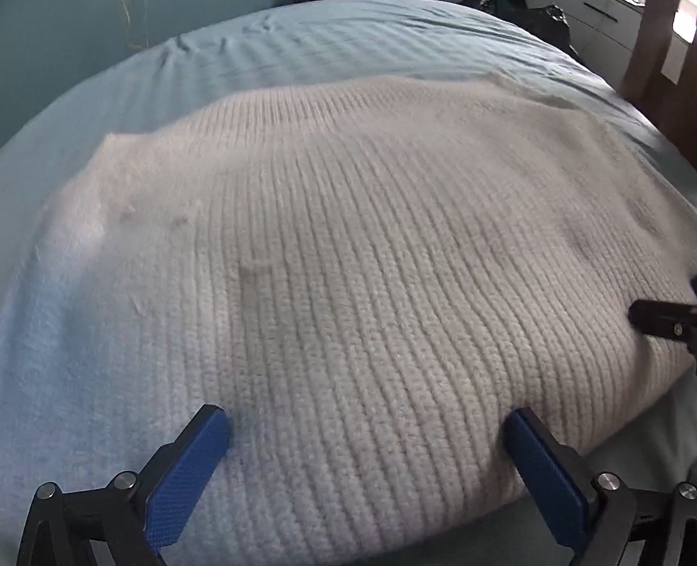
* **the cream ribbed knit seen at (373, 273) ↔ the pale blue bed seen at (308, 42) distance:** 46.4 centimetres
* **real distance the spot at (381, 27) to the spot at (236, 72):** 29.3 centimetres
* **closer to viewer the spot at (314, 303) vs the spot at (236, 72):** the spot at (314, 303)
